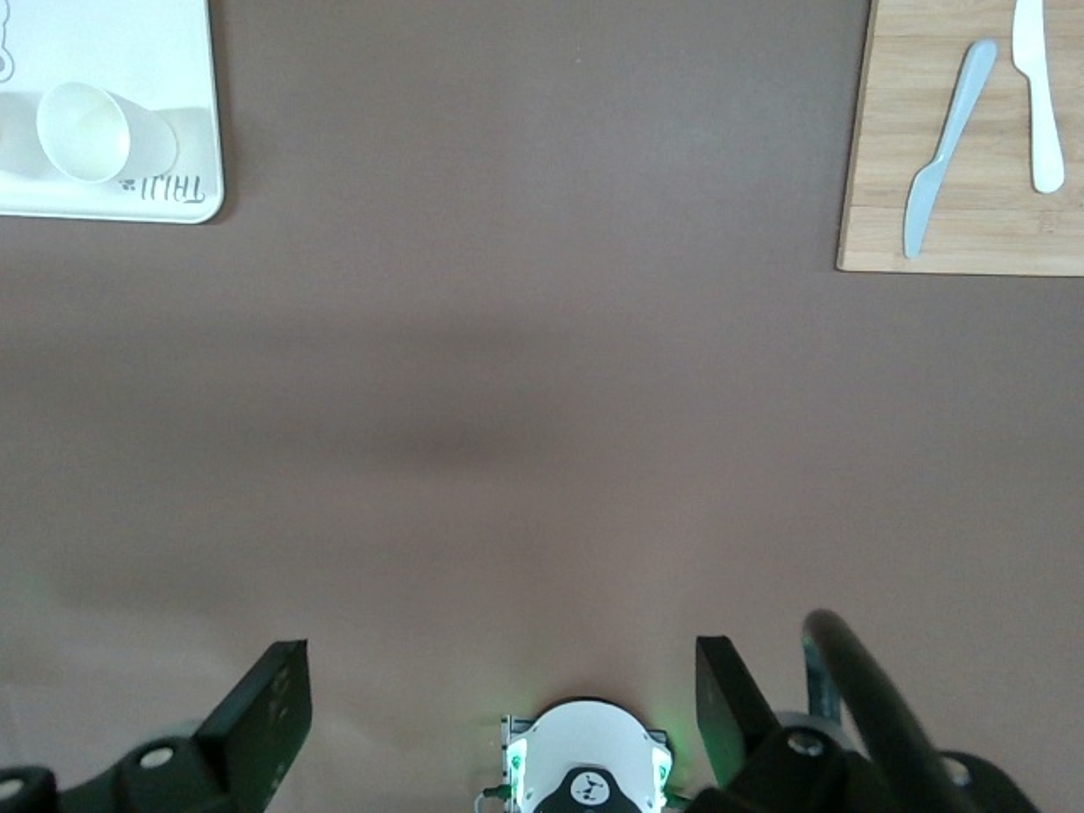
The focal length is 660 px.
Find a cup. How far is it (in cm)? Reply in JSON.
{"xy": [95, 134], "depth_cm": 56.3}
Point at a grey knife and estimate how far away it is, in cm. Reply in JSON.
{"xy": [979, 58], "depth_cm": 52.8}
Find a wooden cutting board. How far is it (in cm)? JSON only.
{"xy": [991, 224], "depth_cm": 56.2}
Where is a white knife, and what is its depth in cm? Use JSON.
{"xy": [1028, 41], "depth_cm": 52.6}
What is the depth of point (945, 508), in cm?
64.7
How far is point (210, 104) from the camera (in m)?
0.585
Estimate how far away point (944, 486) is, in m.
0.641
